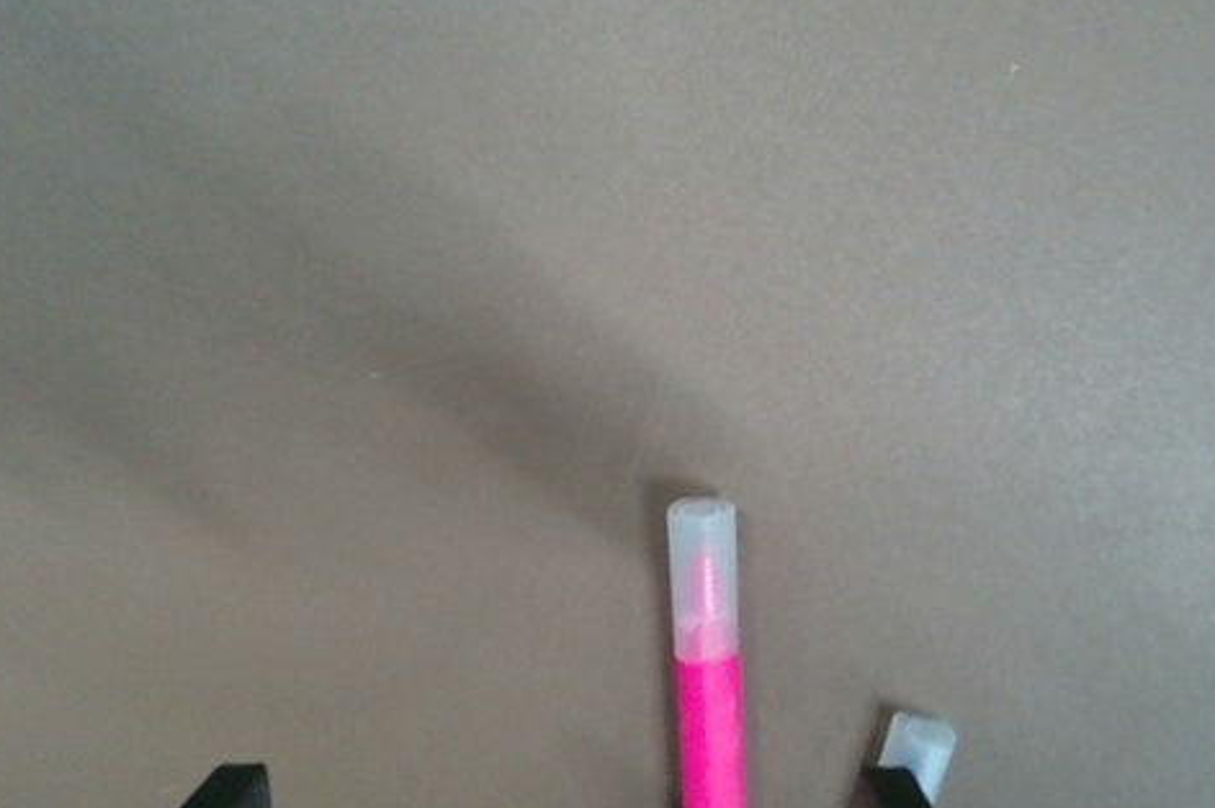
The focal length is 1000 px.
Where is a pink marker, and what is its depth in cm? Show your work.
Location: (709, 780)
Opposite edges: (679, 752), (746, 749)
Span in pixels = √((746 - 679)² + (752 - 749)²) = 67 px
Actual span ≈ 1.6 cm
Distance from the camera = focal length · actual span / span in pixels = 1000 · 1.6 / 67 = 23.9 cm
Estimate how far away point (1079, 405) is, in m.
0.22
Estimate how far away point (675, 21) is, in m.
0.20
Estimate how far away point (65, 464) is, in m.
0.24
